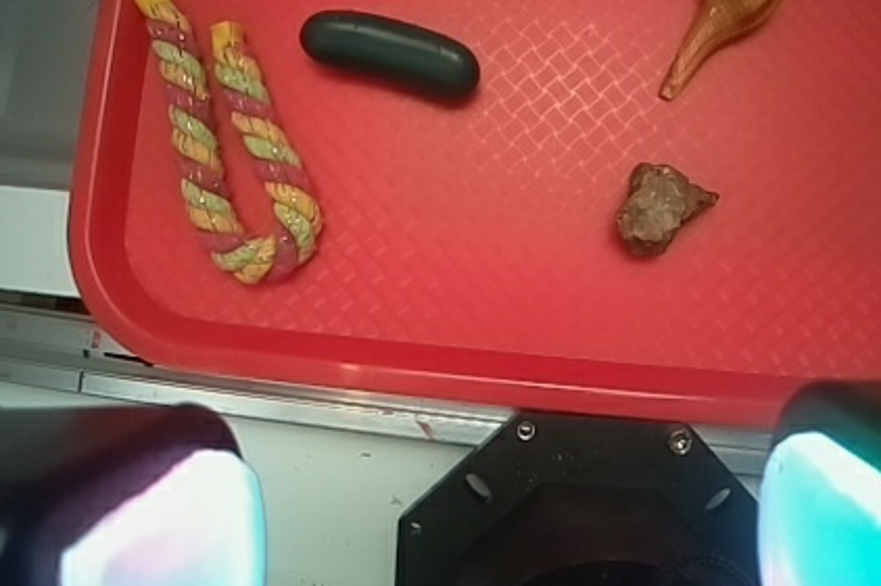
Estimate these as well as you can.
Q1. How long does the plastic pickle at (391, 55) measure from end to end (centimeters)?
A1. 7 cm.

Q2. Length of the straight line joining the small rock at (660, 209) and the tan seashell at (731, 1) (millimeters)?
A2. 89 mm.

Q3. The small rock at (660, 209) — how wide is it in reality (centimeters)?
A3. 3 cm.

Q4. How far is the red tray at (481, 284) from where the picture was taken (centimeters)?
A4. 28 cm.

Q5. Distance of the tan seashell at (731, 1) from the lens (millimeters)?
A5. 265 mm.

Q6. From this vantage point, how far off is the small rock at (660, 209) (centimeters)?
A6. 25 cm.

